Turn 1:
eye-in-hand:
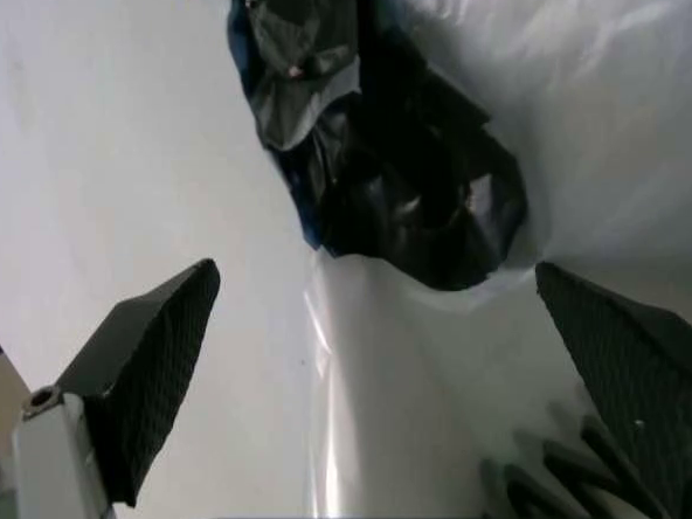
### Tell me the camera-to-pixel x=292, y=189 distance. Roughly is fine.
Around 145 mm

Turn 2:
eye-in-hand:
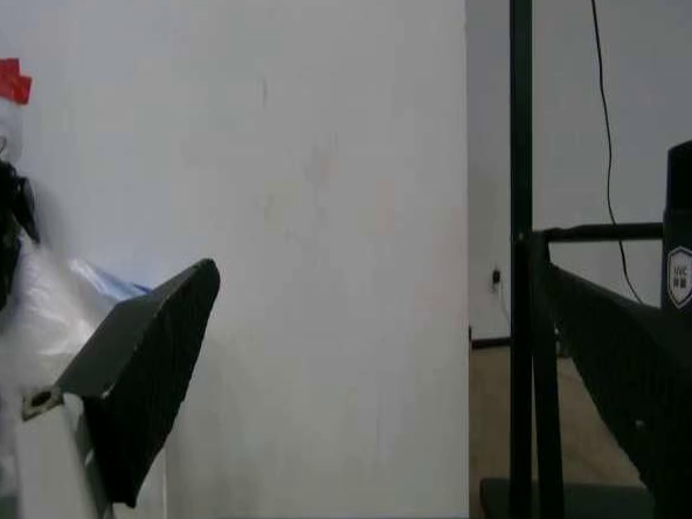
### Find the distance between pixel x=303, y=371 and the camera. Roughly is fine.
Around 433 mm

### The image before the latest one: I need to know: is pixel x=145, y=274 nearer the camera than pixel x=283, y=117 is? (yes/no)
No

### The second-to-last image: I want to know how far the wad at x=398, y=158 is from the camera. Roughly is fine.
Around 117 mm

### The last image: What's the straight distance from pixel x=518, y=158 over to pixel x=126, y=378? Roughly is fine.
Around 901 mm

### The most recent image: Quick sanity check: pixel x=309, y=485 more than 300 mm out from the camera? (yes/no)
Yes

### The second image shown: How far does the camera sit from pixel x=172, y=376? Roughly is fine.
Around 92 mm

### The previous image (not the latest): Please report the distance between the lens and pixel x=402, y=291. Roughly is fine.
Around 154 mm

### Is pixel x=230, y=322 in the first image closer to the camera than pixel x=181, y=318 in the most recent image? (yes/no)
No

